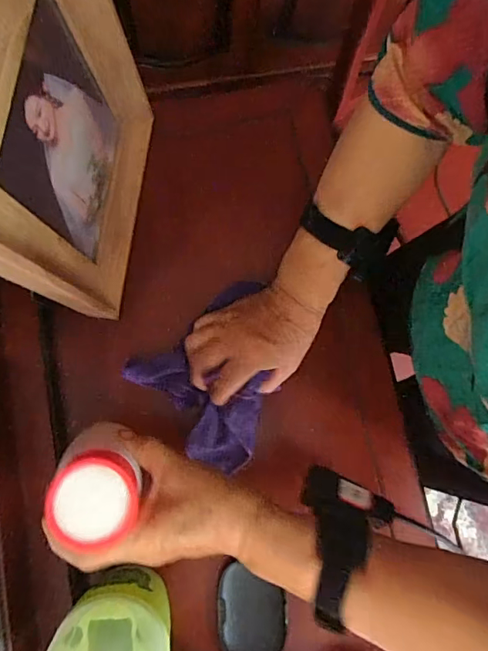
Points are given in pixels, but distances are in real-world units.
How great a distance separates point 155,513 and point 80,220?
0.847 ft

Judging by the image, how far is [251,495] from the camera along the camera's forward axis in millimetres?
363

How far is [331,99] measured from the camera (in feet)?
2.65

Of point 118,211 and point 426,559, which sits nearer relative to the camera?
point 426,559

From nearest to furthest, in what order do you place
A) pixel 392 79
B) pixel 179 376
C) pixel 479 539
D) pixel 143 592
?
pixel 392 79 < pixel 143 592 < pixel 179 376 < pixel 479 539

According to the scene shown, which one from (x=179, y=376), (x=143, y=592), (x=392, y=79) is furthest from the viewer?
(x=179, y=376)

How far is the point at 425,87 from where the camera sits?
332mm

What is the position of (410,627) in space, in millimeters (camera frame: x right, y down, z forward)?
(106, 193, 329)

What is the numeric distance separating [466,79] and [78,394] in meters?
0.45

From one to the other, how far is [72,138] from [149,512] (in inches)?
12.15

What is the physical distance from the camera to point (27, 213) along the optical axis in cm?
32.4

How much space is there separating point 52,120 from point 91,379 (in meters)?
0.28

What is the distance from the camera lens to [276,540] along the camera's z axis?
34.7 centimetres

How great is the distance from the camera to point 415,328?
46.7 centimetres

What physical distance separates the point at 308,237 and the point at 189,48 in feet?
2.37

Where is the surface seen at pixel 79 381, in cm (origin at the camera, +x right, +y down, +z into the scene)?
(-18.1, 5.8, 51.6)

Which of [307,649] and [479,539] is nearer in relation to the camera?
[307,649]

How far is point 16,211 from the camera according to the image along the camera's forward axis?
0.31m

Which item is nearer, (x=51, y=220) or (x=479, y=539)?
(x=51, y=220)

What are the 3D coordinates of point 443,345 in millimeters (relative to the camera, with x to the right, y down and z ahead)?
(173, 15, 427)

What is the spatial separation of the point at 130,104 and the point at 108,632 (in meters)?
0.49

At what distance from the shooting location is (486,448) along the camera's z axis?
0.41 m

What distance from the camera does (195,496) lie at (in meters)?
0.36
